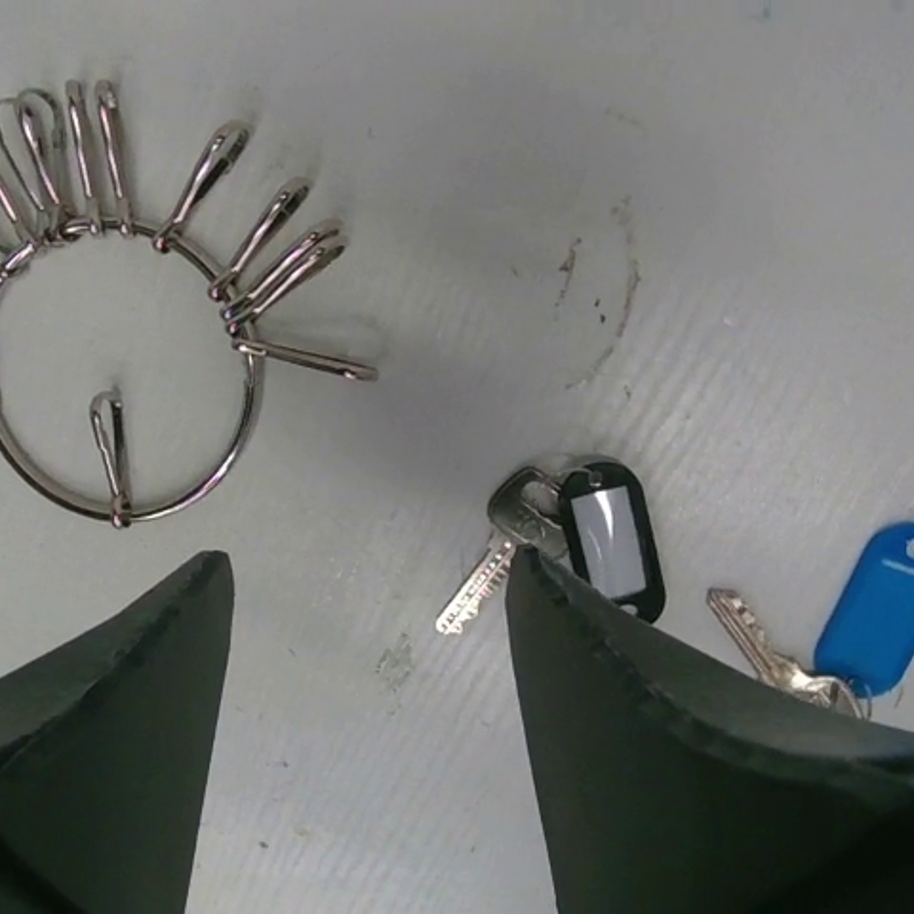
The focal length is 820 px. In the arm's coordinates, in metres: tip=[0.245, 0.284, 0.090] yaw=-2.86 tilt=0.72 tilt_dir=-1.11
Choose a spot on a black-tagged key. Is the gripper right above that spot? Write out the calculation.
Black-tagged key: pixel (606, 524)
Going straight down, the gripper lands at: (413, 484)
Error right in the image ~ 0.050 m
Error up in the image ~ -0.008 m
Image right, in the arm's axes = (cos(yaw), sin(yaw)) = (cos(-2.86), sin(-2.86)) = (-0.961, -0.278)
Image up, in the arm's axes = (-sin(yaw), cos(yaw)) = (0.278, -0.961)
Move = error right * image right + error up * image up = 0.050 * (-0.961, -0.278) + (-0.008) * (0.278, -0.961) = (-0.050, -0.006) m
Goal = tip + move = (0.245, 0.284) + (-0.050, -0.006) = (0.195, 0.278) m
Distance to move = sqrt((-0.050)**2 + (-0.006)**2) = 0.050 m
Lined up (within 0.02 m)? 0.050 >= 0.02, so no
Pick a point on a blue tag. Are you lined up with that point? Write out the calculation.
Blue tag: pixel (903, 576)
Going straight down, the gripper lands at: (413, 484)
Error right in the image ~ 0.123 m
Error up in the image ~ -0.020 m
Image right, in the arm's axes = (cos(yaw), sin(yaw)) = (cos(-2.86), sin(-2.86)) = (-0.961, -0.278)
Image up, in the arm's axes = (-sin(yaw), cos(yaw)) = (0.278, -0.961)
Move = error right * image right + error up * image up = 0.123 * (-0.961, -0.278) + (-0.020) * (0.278, -0.961) = (-0.124, -0.015) m
Goal = tip + move = (0.245, 0.284) + (-0.124, -0.015) = (0.121, 0.269) m
Distance to move = sqrt((-0.124)**2 + (-0.015)**2) = 0.125 m
Lined up (within 0.02 m)? 0.125 >= 0.02, so no
